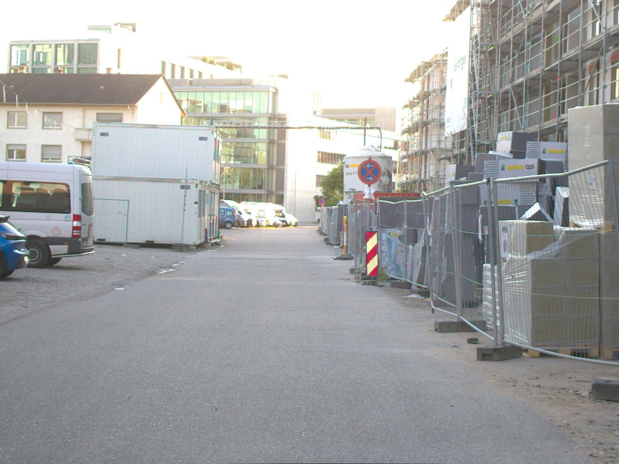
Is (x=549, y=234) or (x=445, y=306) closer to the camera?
(x=549, y=234)

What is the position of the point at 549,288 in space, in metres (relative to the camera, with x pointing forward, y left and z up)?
(14.79, -2.68, -0.63)

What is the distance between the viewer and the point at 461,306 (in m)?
19.1

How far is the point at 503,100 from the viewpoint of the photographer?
60896 millimetres

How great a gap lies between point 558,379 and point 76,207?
21.8 m

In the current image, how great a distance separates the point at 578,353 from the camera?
14873mm

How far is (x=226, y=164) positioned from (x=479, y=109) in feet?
42.2

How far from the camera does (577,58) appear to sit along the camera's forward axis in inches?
1676

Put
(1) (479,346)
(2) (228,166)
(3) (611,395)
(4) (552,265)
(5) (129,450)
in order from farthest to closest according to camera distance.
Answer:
(2) (228,166) > (1) (479,346) > (4) (552,265) > (3) (611,395) > (5) (129,450)

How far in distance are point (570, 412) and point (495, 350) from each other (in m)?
3.77

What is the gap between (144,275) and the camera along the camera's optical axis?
31.7 meters

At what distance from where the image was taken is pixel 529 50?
189ft

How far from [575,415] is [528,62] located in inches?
1903

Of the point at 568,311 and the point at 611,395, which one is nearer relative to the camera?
the point at 611,395

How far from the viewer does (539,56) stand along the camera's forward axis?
48.7 m

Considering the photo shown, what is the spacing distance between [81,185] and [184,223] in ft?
77.6

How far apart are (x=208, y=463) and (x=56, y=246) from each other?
25.5m

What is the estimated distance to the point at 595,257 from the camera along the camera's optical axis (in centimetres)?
1485

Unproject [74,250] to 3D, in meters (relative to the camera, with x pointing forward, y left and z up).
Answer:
(33.16, 5.87, -0.46)

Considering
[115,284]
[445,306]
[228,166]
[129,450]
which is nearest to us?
[129,450]

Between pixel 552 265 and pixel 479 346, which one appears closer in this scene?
pixel 552 265

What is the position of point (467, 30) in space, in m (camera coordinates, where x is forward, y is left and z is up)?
(69.78, -8.36, 10.55)

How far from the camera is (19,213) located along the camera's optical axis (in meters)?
28.1
